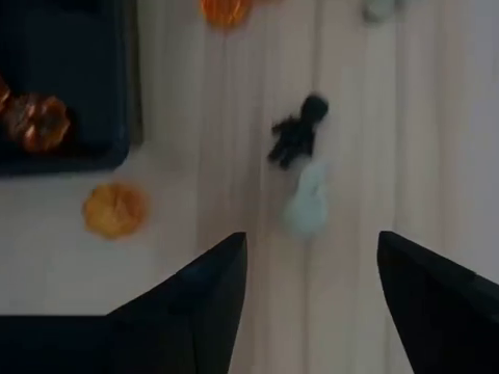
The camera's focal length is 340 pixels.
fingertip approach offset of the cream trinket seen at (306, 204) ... 4.7 centimeters
